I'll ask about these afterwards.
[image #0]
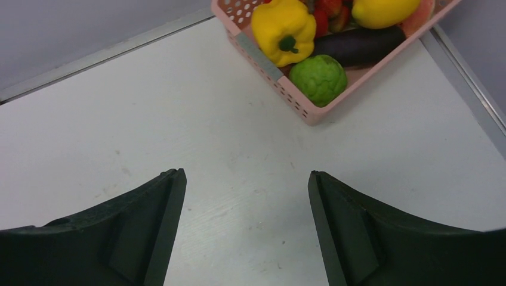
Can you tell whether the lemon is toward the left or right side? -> right
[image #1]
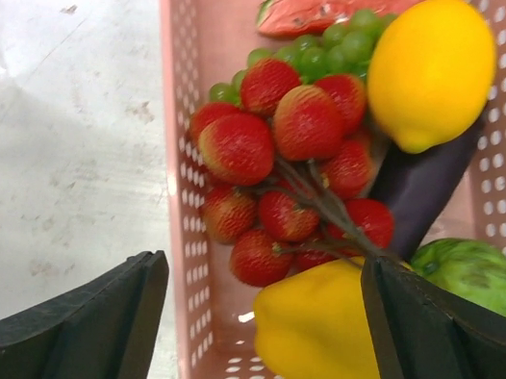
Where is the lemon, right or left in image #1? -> right
